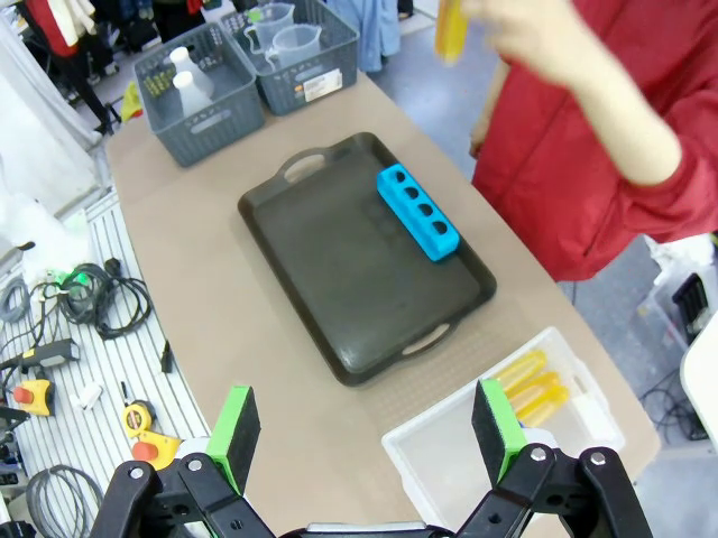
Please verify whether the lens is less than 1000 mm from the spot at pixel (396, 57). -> No.
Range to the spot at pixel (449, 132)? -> About 1897 mm.
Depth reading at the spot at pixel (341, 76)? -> About 784 mm.
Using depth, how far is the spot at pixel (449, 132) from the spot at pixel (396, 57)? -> About 652 mm.
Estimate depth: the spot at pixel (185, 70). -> About 736 mm.
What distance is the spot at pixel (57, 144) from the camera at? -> About 1492 mm.
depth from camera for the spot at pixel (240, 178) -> About 749 mm.
